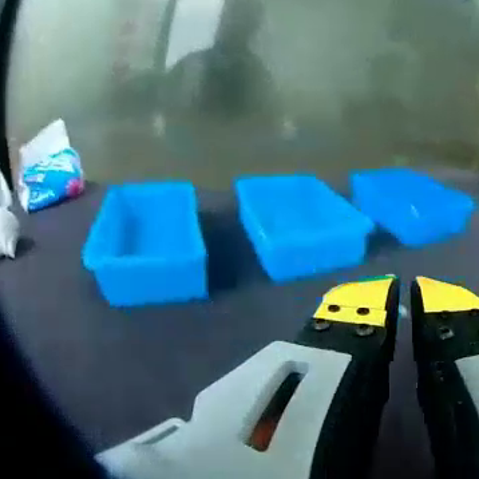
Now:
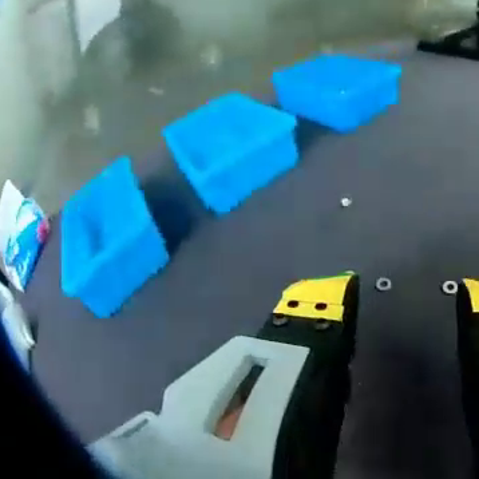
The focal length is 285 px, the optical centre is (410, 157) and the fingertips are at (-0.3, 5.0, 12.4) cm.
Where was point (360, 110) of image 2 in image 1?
[429, 229]
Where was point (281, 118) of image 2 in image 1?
[360, 219]
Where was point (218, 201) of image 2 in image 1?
[276, 270]
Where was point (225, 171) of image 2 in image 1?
[291, 246]
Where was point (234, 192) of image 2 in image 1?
[296, 268]
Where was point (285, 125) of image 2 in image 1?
[364, 227]
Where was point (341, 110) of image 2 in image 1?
[411, 225]
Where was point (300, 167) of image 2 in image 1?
[364, 268]
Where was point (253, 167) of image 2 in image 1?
[320, 253]
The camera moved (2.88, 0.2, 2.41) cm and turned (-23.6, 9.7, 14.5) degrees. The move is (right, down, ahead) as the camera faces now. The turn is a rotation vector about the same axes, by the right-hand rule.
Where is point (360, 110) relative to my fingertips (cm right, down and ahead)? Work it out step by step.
Same point in image 1: (429, 229)
Lens distortion: too large to triangulate
Depth by eye ≈ 35.0 cm
Right of the camera ≈ -6.3 cm
Down from the camera ≈ -6.0 cm
Offset = (right, down, depth) - fingertips = (-6.3, -6.0, 35.0) - (-0.3, 5.0, 12.4) = (-6.0, -11.0, 22.6) cm
Would closing now pinch that exact spot? no
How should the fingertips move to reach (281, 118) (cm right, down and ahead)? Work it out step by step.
Same point in image 1: (360, 219)
Lens distortion: too large to triangulate
Depth by eye ≈ 26.9 cm
Right of the camera ≈ -13.2 cm
Down from the camera ≈ -4.1 cm
Offset = (right, down, depth) - fingertips = (-13.2, -4.1, 26.9) - (-0.3, 5.0, 12.4) = (-12.9, -9.1, 14.5) cm
Would closing now pinch that exact spot? no
